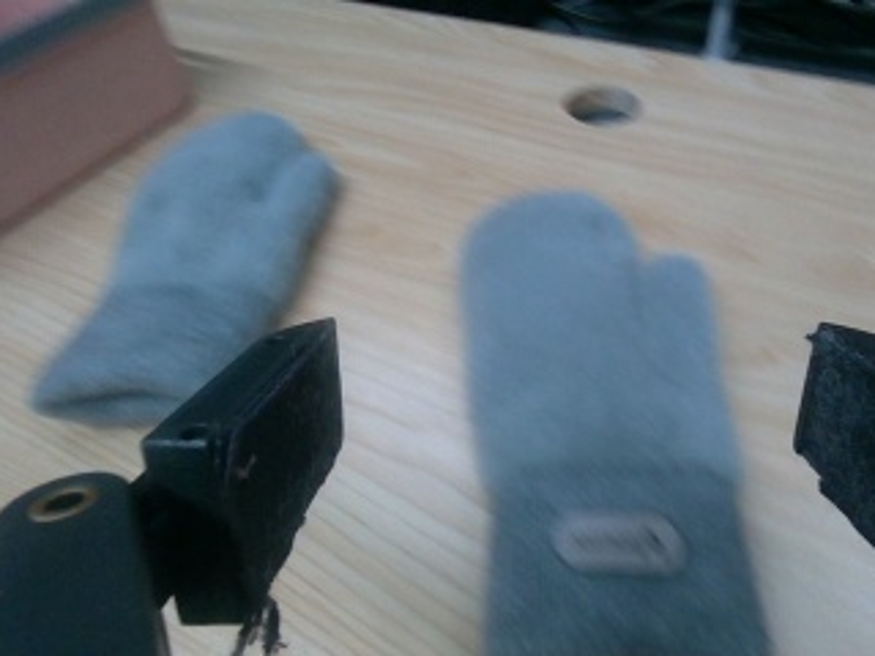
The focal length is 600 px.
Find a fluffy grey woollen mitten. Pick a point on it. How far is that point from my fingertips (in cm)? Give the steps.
Where the fingertips would meet: at (557, 362), depth ≈ 11.2 cm
Fluffy grey woollen mitten: at (622, 572), depth ≈ 17.2 cm
Ahead = object depth - fingertip depth = 17.2 - 11.2 = 6.0 cm
Right of the fingertips ≈ 2.4 cm
Down from the fingertips ≈ 6.5 cm
Total distance = √(ahead² + right² + down²) = √(6.0² + 2.4² + 6.5²) = 9.2 cm
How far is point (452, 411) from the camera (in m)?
0.250
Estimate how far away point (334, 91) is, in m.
0.431
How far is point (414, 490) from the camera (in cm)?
22.8
